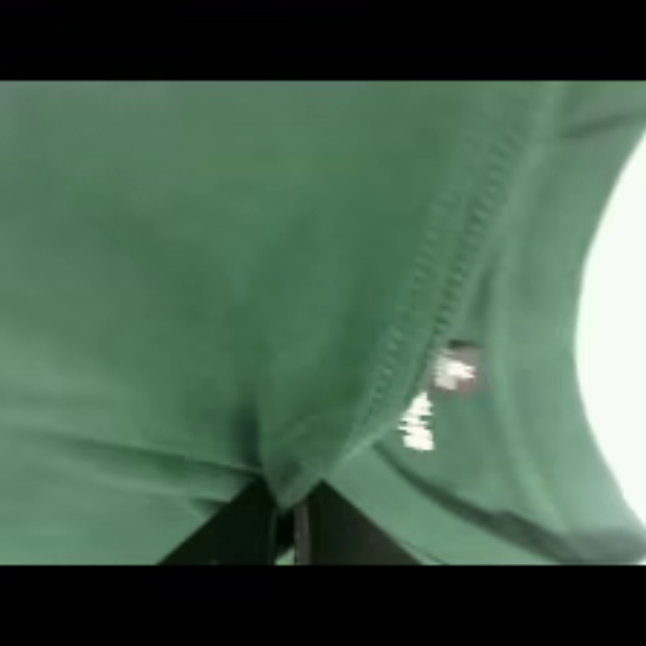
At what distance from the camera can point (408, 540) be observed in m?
0.244

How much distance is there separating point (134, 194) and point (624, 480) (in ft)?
0.583

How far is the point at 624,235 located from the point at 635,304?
22 millimetres

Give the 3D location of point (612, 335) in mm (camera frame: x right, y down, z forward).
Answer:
(95, -7, 190)

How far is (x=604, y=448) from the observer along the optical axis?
0.690ft

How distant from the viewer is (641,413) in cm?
20.5

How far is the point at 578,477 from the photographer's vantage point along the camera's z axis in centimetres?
21.7

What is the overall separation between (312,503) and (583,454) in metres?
0.100

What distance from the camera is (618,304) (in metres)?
0.185

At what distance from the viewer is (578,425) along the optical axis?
0.206 meters

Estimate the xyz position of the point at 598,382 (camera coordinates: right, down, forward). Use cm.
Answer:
(9.5, 0.7, 19.8)

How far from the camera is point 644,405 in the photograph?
0.204 m

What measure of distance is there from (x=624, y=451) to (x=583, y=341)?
45 mm

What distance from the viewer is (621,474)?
8.48 inches

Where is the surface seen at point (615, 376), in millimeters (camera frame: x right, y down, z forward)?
(99, 5, 197)

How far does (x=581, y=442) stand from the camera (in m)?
0.210
